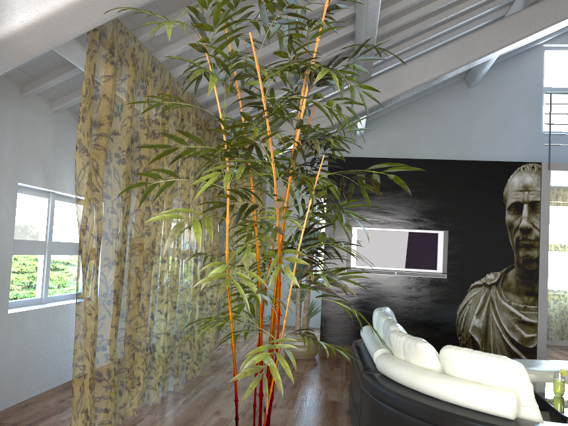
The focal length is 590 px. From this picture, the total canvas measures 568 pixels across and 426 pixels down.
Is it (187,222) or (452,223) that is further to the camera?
(187,222)

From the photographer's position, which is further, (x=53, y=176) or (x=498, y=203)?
(x=498, y=203)

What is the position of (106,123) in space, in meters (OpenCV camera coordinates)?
(-3.62, -1.81, 11.78)

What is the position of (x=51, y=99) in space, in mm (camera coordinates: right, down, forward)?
(-1806, -881, 4484)

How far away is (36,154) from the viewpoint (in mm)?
4337

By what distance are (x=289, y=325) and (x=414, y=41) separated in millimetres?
5083

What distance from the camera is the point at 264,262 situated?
2.74 metres

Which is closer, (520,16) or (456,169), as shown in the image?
(520,16)

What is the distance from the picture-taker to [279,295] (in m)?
2.52

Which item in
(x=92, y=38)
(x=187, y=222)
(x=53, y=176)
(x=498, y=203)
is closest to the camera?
(x=53, y=176)

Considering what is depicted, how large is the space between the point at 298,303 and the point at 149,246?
5082mm

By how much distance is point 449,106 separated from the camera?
981 centimetres

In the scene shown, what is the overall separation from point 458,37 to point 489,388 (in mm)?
5871

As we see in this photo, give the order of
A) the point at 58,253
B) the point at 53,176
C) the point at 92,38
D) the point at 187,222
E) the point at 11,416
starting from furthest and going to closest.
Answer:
the point at 187,222 > the point at 92,38 > the point at 58,253 > the point at 53,176 > the point at 11,416

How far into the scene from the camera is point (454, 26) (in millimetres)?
6862

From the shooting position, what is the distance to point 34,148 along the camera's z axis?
430 centimetres

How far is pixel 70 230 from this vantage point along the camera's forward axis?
17.2ft

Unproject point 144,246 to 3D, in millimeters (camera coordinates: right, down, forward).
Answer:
(-2345, 568, 9793)

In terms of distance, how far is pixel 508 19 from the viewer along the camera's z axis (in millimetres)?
6562

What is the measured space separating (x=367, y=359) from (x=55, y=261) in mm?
2796

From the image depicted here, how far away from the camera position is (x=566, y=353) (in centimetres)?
856

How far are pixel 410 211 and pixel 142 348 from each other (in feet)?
18.0

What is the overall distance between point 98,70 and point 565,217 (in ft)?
38.5
